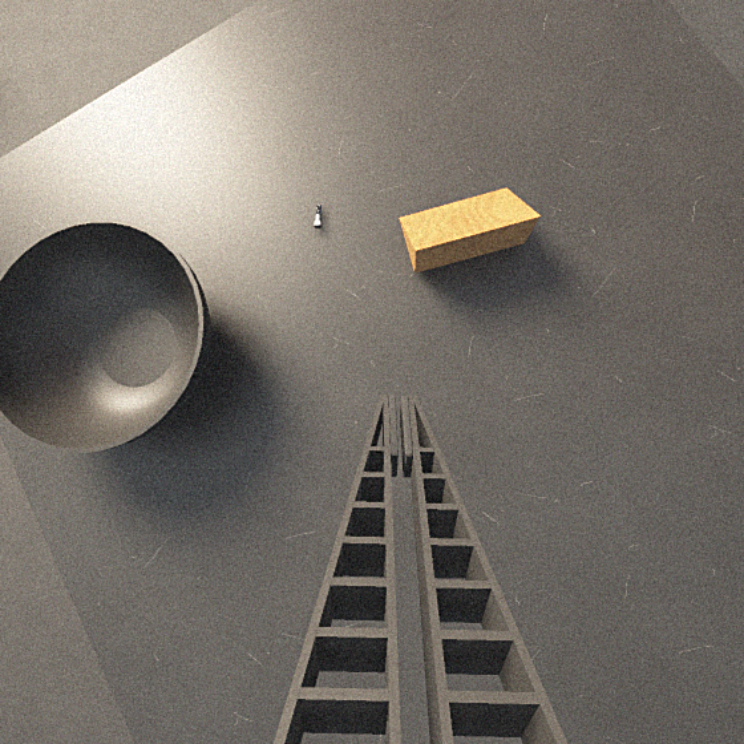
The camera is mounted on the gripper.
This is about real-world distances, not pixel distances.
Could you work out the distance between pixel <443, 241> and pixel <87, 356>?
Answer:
28.9 centimeters
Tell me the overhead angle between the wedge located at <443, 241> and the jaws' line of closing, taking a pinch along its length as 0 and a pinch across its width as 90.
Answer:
16°
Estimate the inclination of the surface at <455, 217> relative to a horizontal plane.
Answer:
43°
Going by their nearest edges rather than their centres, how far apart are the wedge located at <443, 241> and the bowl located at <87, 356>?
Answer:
14.7 centimeters
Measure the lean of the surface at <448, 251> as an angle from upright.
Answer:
0°
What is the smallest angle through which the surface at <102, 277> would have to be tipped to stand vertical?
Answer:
44°
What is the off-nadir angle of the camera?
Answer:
9°
